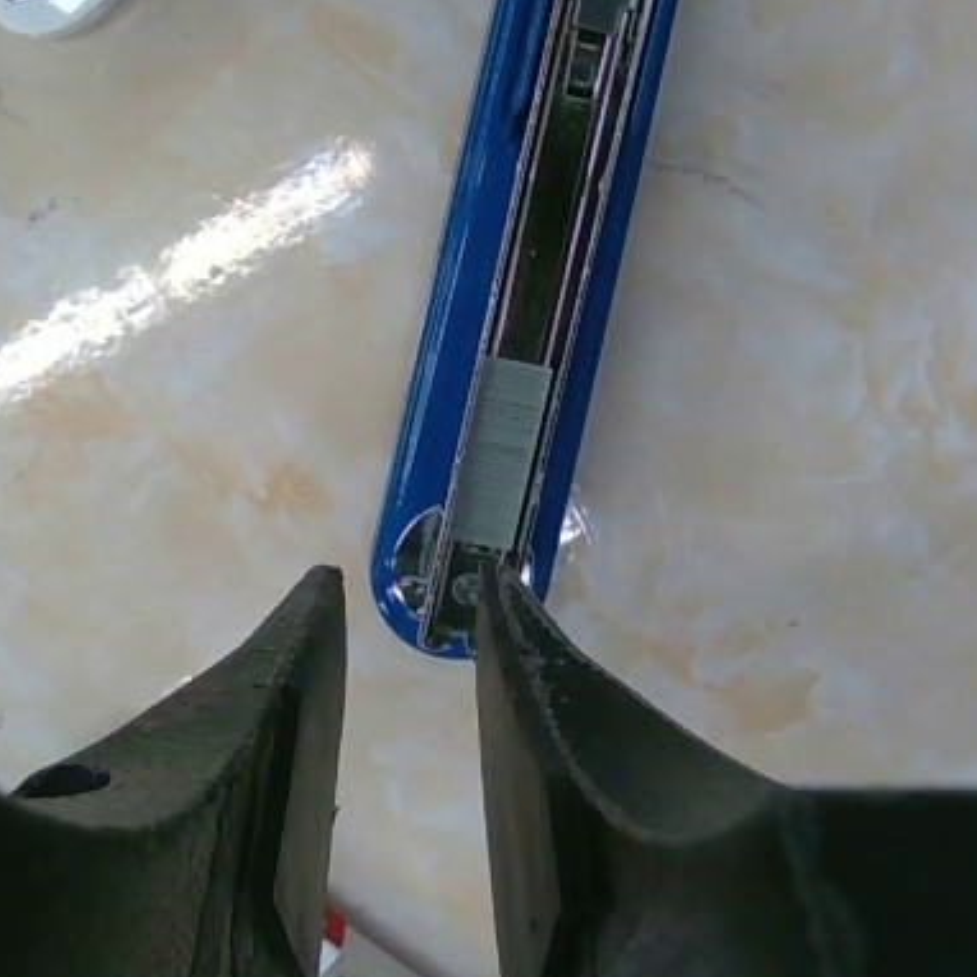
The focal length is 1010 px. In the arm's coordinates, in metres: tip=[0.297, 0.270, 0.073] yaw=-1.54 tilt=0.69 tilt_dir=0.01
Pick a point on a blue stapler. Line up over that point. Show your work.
Blue stapler: pixel (548, 172)
Going straight down, the gripper lands at: (411, 508)
Gap right in the picture ≈ 0.022 m
Gap up in the picture ≈ 0.062 m
Picture right, in the arm's axes = (cos(yaw), sin(yaw)) = (cos(-1.54), sin(-1.54)) = (0.031, -1.000)
Picture up, in the arm's axes = (-sin(yaw), cos(yaw)) = (1.000, 0.031)
Move = gap right · picture right + gap up · picture up = 0.022 · (0.031, -1.000) + 0.062 · (1.000, 0.031) = (0.063, -0.020) m
New position = tip + move = (0.297, 0.270) + (0.063, -0.020) = (0.360, 0.250) m
Length of the move = √(0.063² + (-0.020)²) = 0.066 m
Lined up before moving (within 0.02 m)? 0.066 ≥ 0.02, so no
